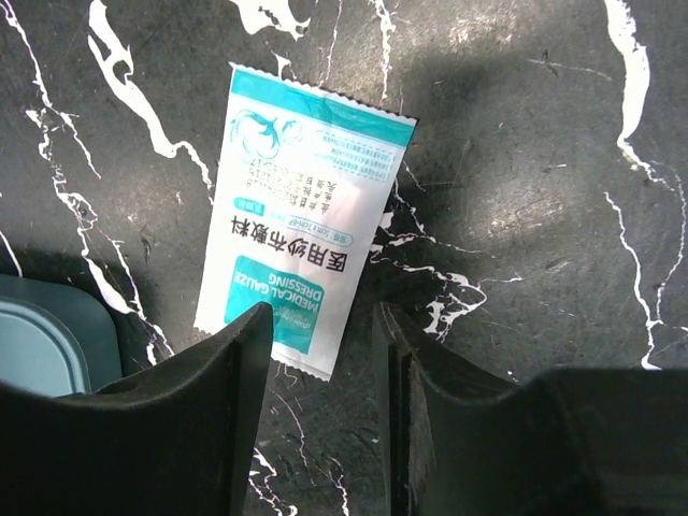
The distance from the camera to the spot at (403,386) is 3.4 inches.
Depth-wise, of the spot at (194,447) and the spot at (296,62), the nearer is the spot at (194,447).
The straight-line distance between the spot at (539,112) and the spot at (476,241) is 1.7 inches.
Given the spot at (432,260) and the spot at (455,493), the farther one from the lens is the spot at (432,260).
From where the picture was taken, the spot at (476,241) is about 5.5 inches away.
